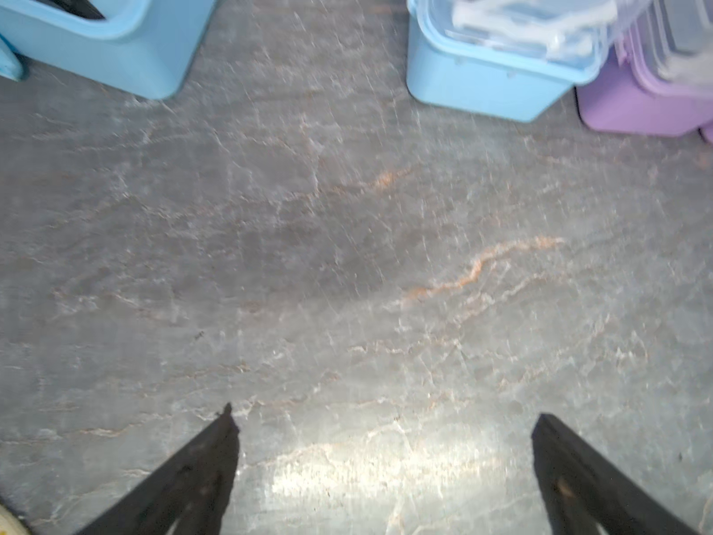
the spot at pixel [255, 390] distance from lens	23.5 centimetres
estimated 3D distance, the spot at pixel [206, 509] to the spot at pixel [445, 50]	27.2 centimetres
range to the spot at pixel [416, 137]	27.8 centimetres
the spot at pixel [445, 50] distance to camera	21.6 centimetres
